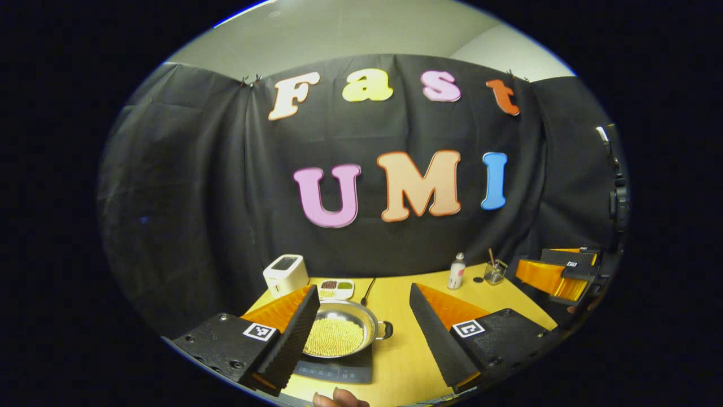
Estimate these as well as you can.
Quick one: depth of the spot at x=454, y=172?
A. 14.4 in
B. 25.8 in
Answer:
B
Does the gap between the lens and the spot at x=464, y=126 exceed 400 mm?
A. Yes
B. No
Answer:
A
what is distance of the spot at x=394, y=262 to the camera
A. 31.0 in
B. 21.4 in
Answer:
A
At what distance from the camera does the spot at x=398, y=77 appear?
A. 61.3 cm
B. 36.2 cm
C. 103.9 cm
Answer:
A
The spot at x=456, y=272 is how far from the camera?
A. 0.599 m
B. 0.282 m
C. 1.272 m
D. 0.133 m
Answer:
A
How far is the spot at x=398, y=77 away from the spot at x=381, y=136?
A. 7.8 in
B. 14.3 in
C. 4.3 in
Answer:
B
